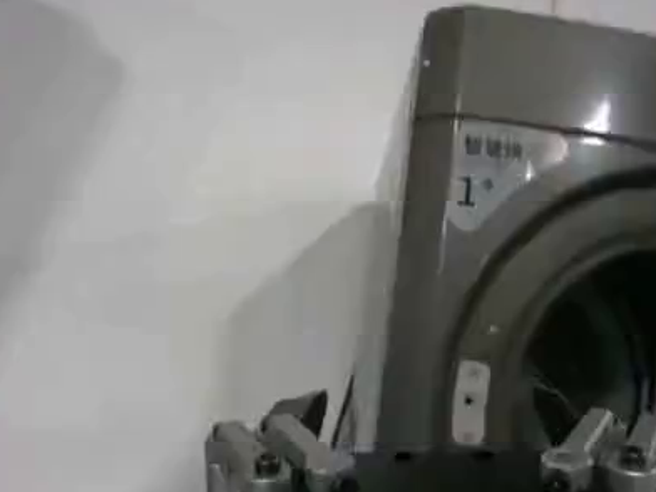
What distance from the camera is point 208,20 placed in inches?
59.92

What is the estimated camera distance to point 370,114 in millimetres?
1462

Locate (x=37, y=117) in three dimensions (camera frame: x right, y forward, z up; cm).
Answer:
(-68.2, 144.9, 30.2)

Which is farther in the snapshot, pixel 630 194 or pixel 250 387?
pixel 250 387

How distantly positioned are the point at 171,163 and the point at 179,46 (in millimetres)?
318

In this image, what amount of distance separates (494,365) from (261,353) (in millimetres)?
839

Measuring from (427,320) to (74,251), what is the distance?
1.05 meters

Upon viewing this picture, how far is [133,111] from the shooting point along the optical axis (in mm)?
1456

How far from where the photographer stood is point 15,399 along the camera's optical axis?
1279 millimetres

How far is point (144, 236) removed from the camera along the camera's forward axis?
1375mm

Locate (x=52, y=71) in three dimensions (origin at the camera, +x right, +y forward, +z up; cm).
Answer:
(-65.9, 147.9, 42.3)

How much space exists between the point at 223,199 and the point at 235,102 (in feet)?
0.85

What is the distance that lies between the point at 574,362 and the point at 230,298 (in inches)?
35.91

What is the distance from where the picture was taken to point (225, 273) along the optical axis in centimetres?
135.4

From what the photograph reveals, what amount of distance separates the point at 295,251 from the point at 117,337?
439mm

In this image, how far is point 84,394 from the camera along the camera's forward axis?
1282 millimetres

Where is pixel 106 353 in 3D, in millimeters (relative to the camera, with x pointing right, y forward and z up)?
(-487, 1305, -243)

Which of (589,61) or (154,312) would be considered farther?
(154,312)

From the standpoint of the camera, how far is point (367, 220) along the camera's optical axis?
1.39 m

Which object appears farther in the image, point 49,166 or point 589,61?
point 49,166

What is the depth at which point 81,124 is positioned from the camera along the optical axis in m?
1.45
